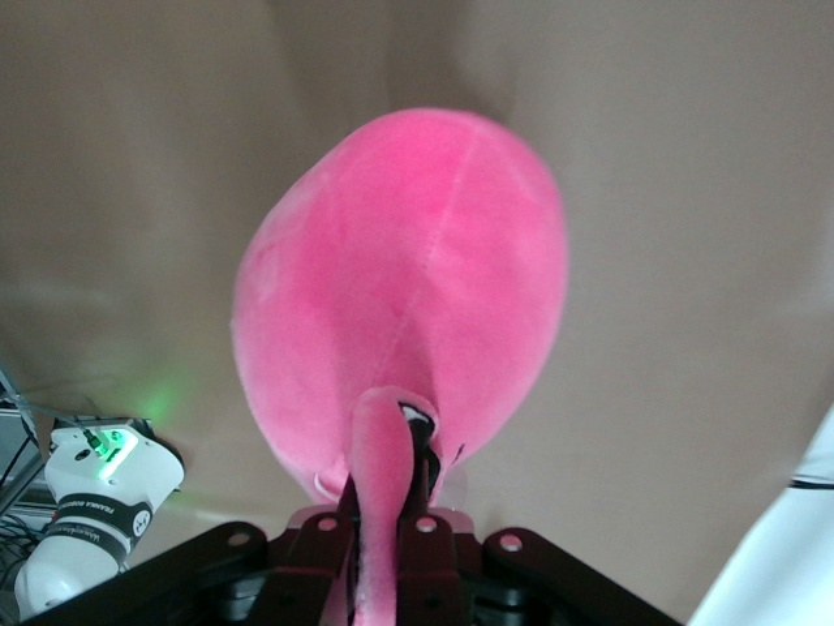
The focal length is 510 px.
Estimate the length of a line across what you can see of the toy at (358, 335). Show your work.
True size: about 12.7 cm
Edges: (239, 266), (504, 421)
Apparent size = sqrt((504 - 239)^2 + (421 - 266)^2) = 307 px
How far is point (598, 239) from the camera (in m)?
0.536
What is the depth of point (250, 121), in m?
0.493
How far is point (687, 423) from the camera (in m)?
0.687
